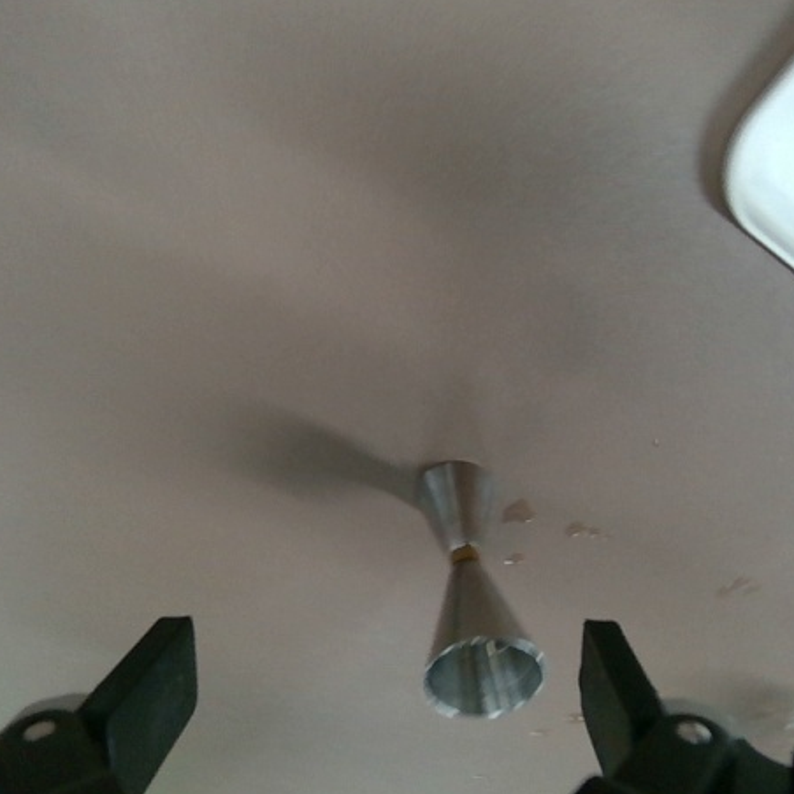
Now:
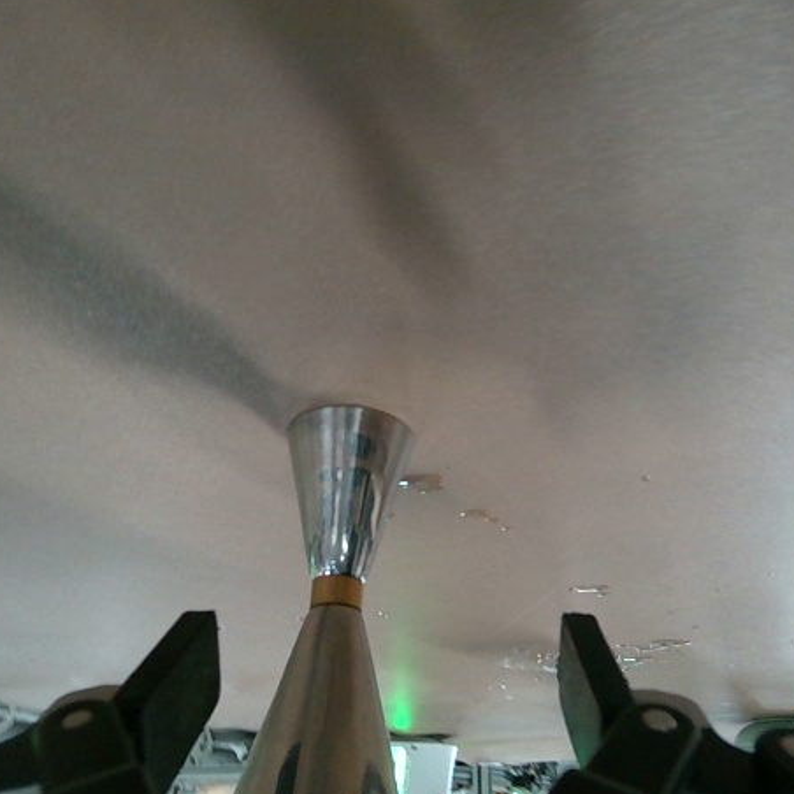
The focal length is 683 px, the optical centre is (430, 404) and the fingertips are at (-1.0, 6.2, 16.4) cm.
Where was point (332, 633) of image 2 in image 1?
[467, 575]
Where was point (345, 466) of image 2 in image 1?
[448, 494]
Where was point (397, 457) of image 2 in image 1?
[481, 485]
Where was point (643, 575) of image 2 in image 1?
[759, 548]
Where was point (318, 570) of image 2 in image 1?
[451, 551]
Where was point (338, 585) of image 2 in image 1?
[462, 551]
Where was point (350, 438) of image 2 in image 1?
[447, 480]
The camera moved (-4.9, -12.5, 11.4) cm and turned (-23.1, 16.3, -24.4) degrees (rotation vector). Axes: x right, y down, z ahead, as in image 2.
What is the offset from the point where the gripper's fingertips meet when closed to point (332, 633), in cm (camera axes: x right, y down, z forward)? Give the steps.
Match in image 1: (467, 575)
Lens distortion: small
Without the rotation = (467, 575) rotated by (23.1, -16.3, 24.4) degrees = (257, 260)
Disparity in y = 260 - 633 = -373 px
Pixels from centre = 260 - 404 = -144 px
Depth = (focal length × move down - pixels from centre × move ahead) / disparity = (683 × (-12.5) - (-144) × 11.4) / (-373) = (-8537.5 - (-1641.6)) / (-373) = -6895.9 / (-373) = 18.5 cm
Right of the camera = (x - centre x) × depth / focal length = (332 - 430) × 18.5 / 683 = -2.7 cm
Down from the camera = (y - centre y) × depth / focal length = (633 - 404) × 18.5 / 683 = 6.2 cm
From the fingertips = (right, down, depth) - fingertips = (-2.7, 6.2, 18.5) - (-1.0, 6.2, 16.4) = (-1.7, 0.0, 2.1) cm
If I closed now, would that point be between the fingertips? no
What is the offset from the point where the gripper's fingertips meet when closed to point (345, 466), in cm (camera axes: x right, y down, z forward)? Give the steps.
Match in image 1: (448, 494)
Lens distortion: small
Without the rotation = (448, 494) rotated by (23.1, -16.3, 24.4) degrees = (270, 174)
Disparity in y = 174 - 466 = -292 px
Pixels from centre = 174 - 404 = -230 px
Depth = (focal length × move down - pixels from centre × move ahead) / disparity = (683 × (-12.5) - (-230) × 11.4) / (-292) = (-8537.5 - (-2622)) / (-292) = -5915.5 / (-292) = 20.3 cm
Right of the camera = (x - centre x) × depth / focal length = (345 - 430) × 20.3 / 683 = -2.5 cm
Down from the camera = (y - centre y) × depth / focal length = (466 - 404) × 20.3 / 683 = 1.8 cm
From the fingertips = (right, down, depth) - fingertips = (-2.5, 1.8, 20.3) - (-1.0, 6.2, 16.4) = (-1.5, -4.4, 3.9) cm
If I closed now, would that point be between the fingertips? no
